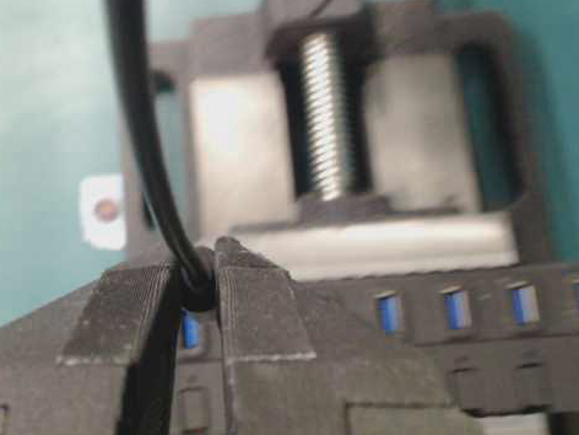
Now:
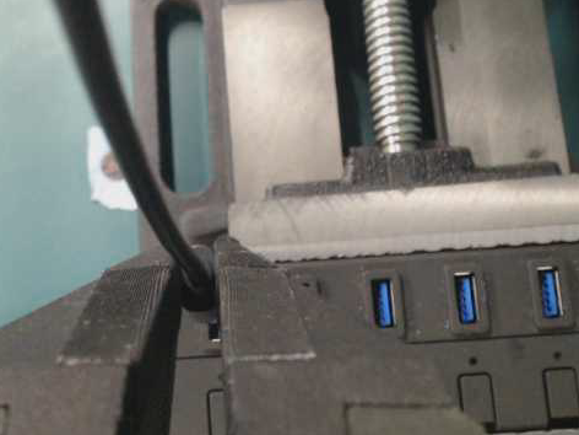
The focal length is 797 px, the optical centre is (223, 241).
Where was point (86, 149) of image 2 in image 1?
[79, 198]
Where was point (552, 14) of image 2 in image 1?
[468, 83]
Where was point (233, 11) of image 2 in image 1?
[202, 84]
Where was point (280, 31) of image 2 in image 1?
[241, 100]
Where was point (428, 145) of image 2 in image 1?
[360, 192]
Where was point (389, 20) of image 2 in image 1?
[331, 89]
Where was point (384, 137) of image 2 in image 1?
[323, 186]
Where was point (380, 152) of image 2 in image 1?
[321, 198]
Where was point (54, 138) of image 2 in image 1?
[53, 188]
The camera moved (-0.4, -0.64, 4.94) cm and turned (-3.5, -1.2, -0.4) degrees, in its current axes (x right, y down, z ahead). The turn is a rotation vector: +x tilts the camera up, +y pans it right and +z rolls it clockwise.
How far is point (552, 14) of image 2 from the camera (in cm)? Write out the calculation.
Same point in image 1: (468, 83)
Lens distortion: small
Without the rotation = (468, 83) rotated by (3.5, 1.2, 0.4) degrees = (491, 32)
Shift in x = 491 - 552 = -61 px
Pixels from centre = 491 - 223 = 268 px
Depth = (focal length × move right - pixels from centre × move ahead) / shift = (797 × (-0.4) - 268 × 4.94) / (-61) = (-318.8 - 1323.92) / (-61) = -1642.72 / (-61) = 26.9 cm
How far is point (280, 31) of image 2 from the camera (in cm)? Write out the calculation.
Same point in image 1: (241, 100)
Lens distortion: small
Without the rotation = (241, 100) rotated by (3.5, 1.2, 0.4) degrees = (259, 49)
Shift in x = 259 - 280 = -21 px
Pixels from centre = 259 - 223 = 36 px
Depth = (focal length × move right - pixels from centre × move ahead) / shift = (797 × (-0.4) - 36 × 4.94) / (-21) = (-318.8 - 177.84) / (-21) = -496.64 / (-21) = 23.6 cm
